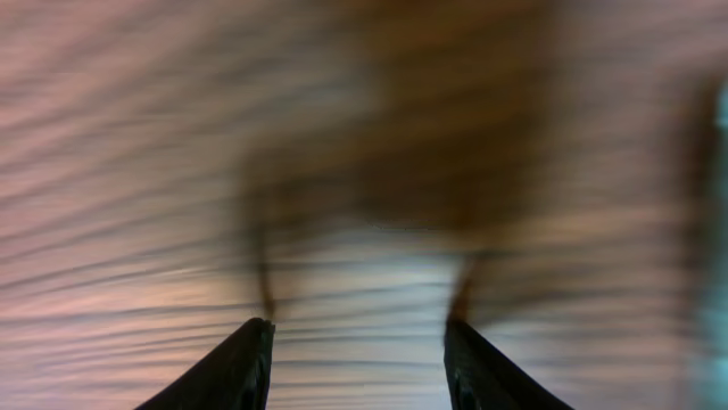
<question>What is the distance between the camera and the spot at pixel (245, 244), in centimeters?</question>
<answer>The spot at pixel (245, 244) sits about 9.2 cm away.</answer>
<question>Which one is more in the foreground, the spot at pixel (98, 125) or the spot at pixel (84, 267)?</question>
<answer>The spot at pixel (98, 125) is closest.</answer>
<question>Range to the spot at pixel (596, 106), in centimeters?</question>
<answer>6.7 cm from the camera.</answer>
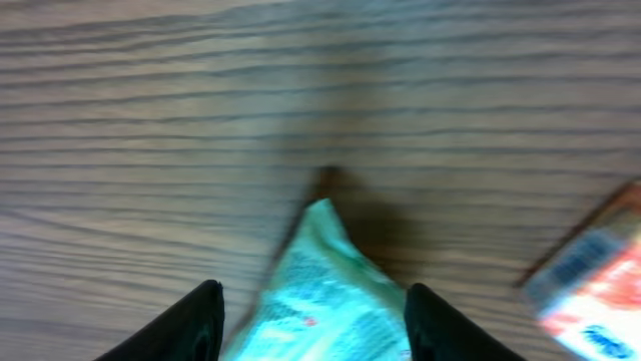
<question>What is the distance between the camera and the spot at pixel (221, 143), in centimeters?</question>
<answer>The spot at pixel (221, 143) sits about 14.8 cm away.</answer>
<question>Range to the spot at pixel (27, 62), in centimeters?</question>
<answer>14.3 cm from the camera.</answer>
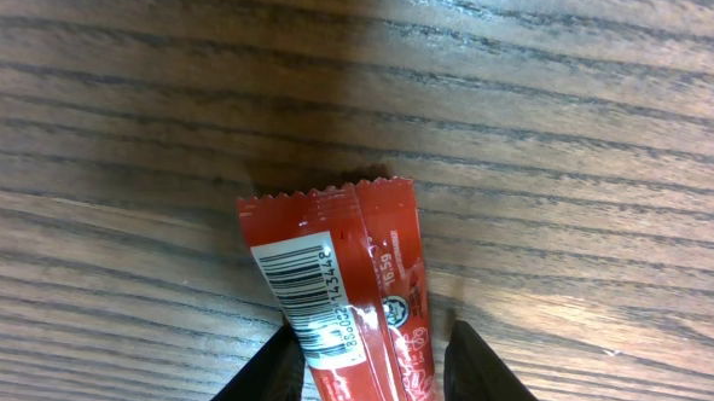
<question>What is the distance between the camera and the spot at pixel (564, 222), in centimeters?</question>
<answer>The spot at pixel (564, 222) sits about 8.7 cm away.</answer>
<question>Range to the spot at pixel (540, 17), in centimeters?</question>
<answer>6.9 cm from the camera.</answer>
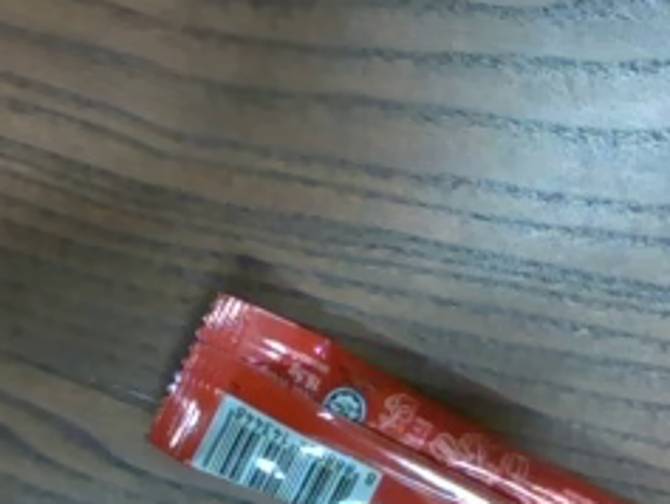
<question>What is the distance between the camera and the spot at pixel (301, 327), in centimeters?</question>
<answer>The spot at pixel (301, 327) sits about 17.3 cm away.</answer>
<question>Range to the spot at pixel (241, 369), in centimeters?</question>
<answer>16.7 cm from the camera.</answer>
